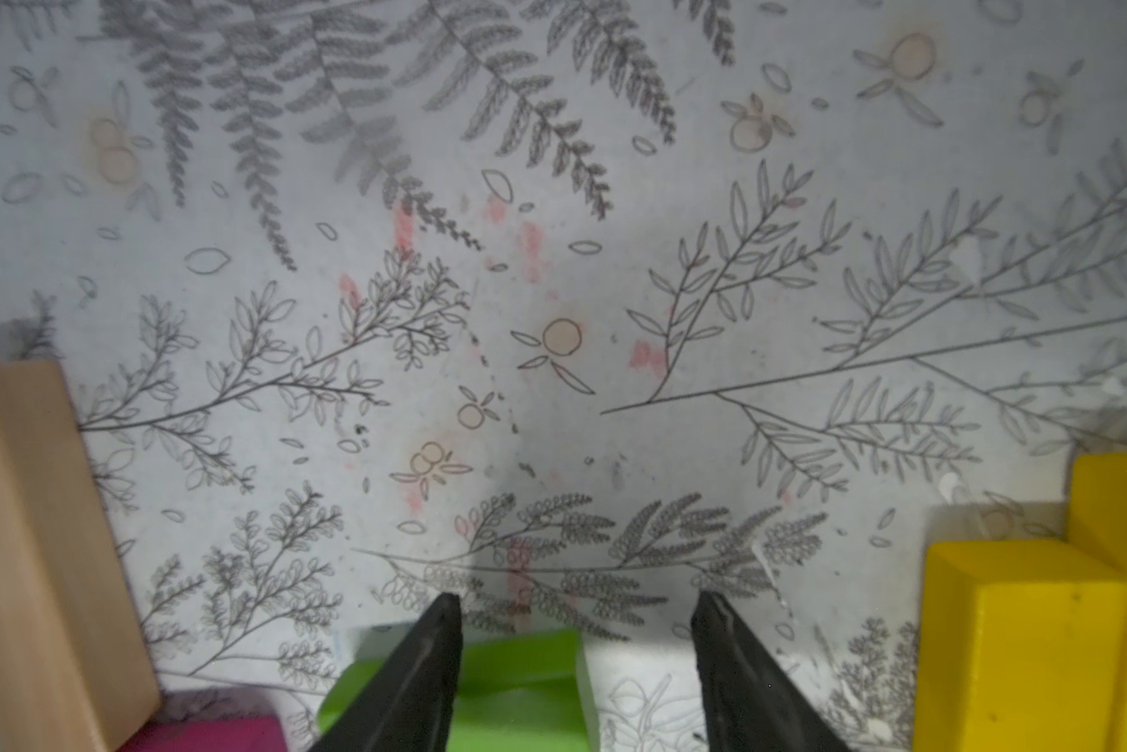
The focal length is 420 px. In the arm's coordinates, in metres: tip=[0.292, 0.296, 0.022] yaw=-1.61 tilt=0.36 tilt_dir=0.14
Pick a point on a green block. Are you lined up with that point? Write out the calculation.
Green block: pixel (523, 700)
Where the gripper would land: (583, 590)
Offset right in the picture ≈ -0.011 m
Offset up in the picture ≈ -0.015 m
Picture right, in the arm's axes = (cos(yaw), sin(yaw)) = (cos(-1.61), sin(-1.61)) = (-0.039, -0.999)
Picture up, in the arm's axes = (-sin(yaw), cos(yaw)) = (0.999, -0.039)
Move = offset right · picture right + offset up · picture up = -0.011 · (-0.039, -0.999) + (-0.015) · (0.999, -0.039) = (-0.015, 0.012) m
Goal = tip + move = (0.292, 0.296) + (-0.015, 0.012) = (0.277, 0.308) m
Distance to move = √((-0.015)² + 0.012²) = 0.019 m
Lined up (within 0.02 m)? 0.019 < 0.02, so yes
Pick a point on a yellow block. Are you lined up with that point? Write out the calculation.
Yellow block: pixel (1024, 606)
Where the gripper would land: (583, 590)
Offset right in the picture ≈ 0.090 m
Offset up in the picture ≈ 0.010 m, ignoring height (the point only appears below the landing spot because of the viewpoint)
Picture right, in the arm's axes = (cos(yaw), sin(yaw)) = (cos(-1.61), sin(-1.61)) = (-0.039, -0.999)
Picture up, in the arm's axes = (-sin(yaw), cos(yaw)) = (0.999, -0.039)
Move = offset right · picture right + offset up · picture up = 0.090 · (-0.039, -0.999) + 0.010 · (0.999, -0.039) = (0.006, -0.090) m
Goal = tip + move = (0.292, 0.296) + (0.006, -0.090) = (0.298, 0.206) m
Distance to move = √(0.006² + (-0.090)²) = 0.090 m
Lined up (within 0.02 m)? 0.090 ≥ 0.02, so no
